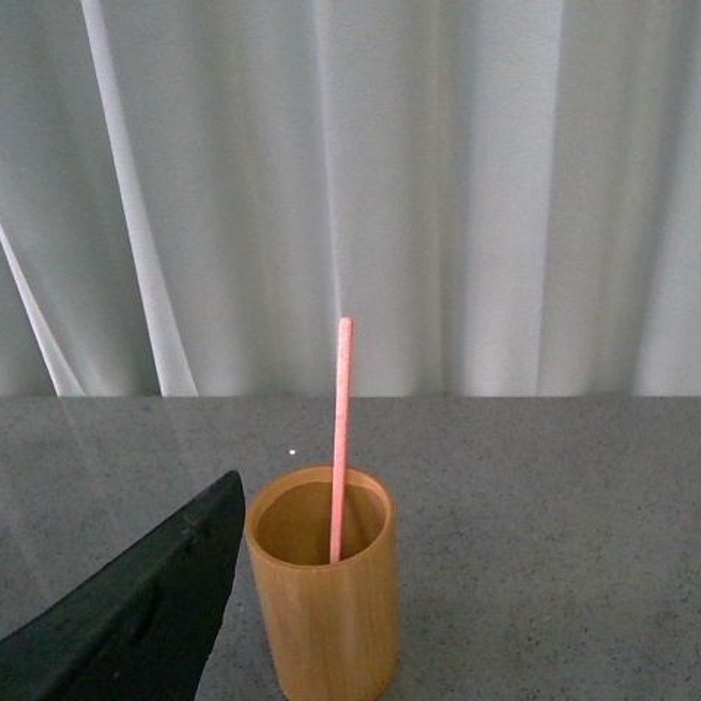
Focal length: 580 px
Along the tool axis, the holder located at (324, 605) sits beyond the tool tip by 11.7 cm.
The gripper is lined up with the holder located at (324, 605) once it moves 5.9 cm to the left and 18.9 cm down.
